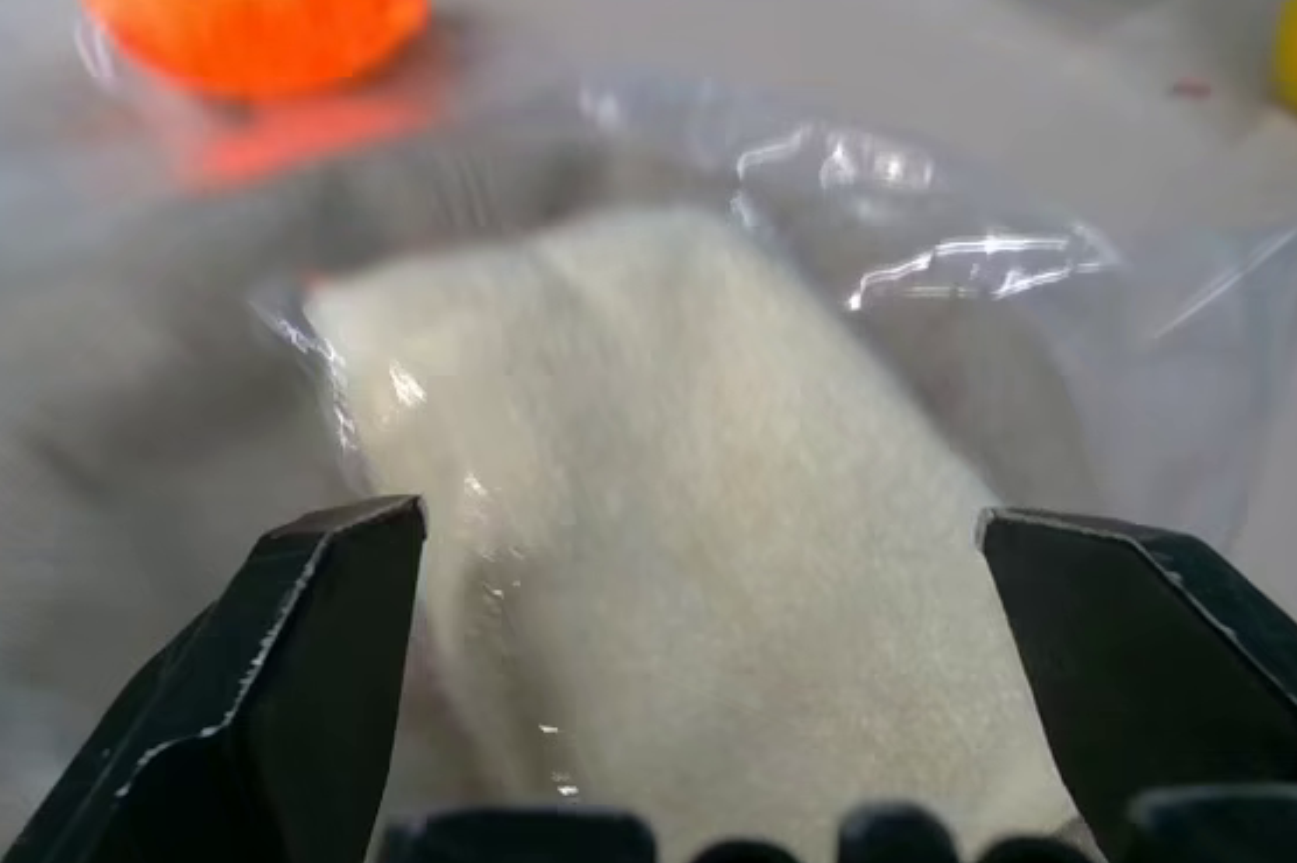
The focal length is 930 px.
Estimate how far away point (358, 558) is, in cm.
7.9
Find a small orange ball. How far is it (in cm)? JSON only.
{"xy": [234, 10], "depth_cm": 24.6}
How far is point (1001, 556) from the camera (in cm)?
10.3
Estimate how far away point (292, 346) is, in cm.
15.9
